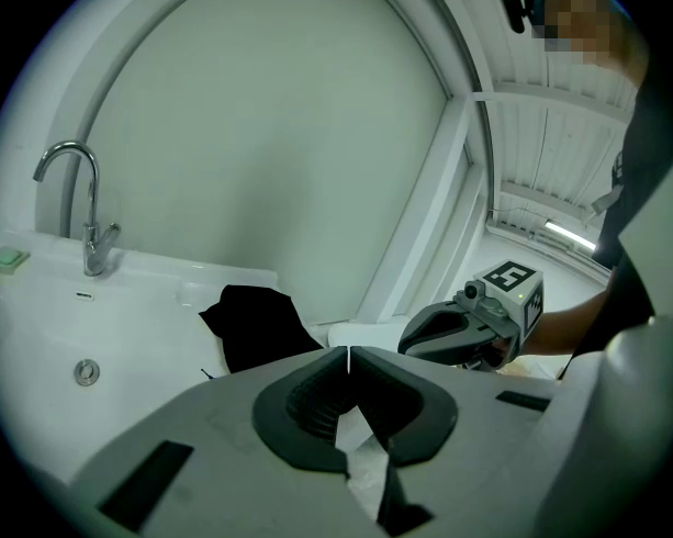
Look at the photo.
### How far does point (403, 228) lie from the point of view of this shot (millimeters)? Spell it out.
one thousand twenty-four millimetres

### What's the depth of point (239, 141) in this frame (millimeters)? Spell it out.
three hundred ninety-six millimetres

### Which is farther out, point (227, 282) or point (351, 283)?
point (351, 283)

### Are the camera and point (233, 138) separated by more than 800 millimetres? (Y/N)
N

